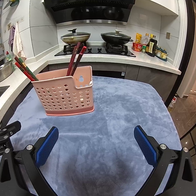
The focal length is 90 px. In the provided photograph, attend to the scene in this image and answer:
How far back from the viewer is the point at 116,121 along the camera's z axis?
0.289m

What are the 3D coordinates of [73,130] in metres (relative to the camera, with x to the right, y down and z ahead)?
(-0.073, 0.100, 0.265)

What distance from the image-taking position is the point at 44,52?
78.3cm

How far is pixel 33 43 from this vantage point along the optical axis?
0.585m

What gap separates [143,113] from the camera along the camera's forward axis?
0.308 m

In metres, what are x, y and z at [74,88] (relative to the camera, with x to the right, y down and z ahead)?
(-0.066, -0.027, 0.256)

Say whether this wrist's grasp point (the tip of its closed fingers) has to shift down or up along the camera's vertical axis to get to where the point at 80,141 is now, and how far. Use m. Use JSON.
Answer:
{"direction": "down", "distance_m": 0.079}

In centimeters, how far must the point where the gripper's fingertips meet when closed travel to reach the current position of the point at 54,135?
6.0

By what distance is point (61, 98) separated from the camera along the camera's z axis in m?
0.269

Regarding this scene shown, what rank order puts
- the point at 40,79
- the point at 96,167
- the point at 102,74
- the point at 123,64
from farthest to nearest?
1. the point at 102,74
2. the point at 123,64
3. the point at 40,79
4. the point at 96,167

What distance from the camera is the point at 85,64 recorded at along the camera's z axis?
2.405 feet

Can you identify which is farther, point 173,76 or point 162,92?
point 162,92

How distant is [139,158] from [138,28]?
1391mm

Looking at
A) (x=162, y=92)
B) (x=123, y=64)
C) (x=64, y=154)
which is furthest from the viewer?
(x=162, y=92)

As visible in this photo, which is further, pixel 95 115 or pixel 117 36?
pixel 117 36

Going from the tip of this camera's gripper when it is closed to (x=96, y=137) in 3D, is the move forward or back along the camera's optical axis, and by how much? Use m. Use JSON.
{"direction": "forward", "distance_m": 0.122}

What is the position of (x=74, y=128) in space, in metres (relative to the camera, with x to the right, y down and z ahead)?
(-0.072, 0.095, 0.272)

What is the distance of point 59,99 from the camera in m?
0.269

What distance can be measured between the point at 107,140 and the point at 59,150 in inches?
5.46

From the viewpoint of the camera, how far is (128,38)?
749 mm

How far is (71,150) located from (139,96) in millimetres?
340

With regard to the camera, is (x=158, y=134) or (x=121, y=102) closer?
(x=158, y=134)

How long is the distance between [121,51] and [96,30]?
19.95 inches

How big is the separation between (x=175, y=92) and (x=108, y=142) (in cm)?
116.3

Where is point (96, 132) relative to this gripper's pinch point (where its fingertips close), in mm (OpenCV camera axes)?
(-2, 60, 134)

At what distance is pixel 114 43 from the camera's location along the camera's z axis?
0.815m

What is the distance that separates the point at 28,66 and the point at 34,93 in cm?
43.1
